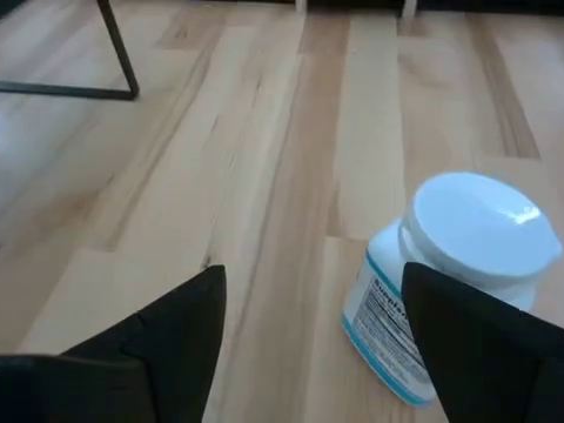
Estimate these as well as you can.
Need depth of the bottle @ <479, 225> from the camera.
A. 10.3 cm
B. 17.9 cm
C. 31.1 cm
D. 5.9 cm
A.
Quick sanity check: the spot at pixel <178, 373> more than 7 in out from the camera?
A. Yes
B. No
B.
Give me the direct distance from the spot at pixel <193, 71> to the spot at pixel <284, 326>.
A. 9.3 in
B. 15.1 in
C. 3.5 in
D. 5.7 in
A.
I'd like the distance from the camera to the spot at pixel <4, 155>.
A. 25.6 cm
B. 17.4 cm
A.
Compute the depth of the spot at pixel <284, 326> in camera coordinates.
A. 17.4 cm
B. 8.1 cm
A.
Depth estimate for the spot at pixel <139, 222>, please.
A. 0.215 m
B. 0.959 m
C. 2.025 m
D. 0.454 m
A.
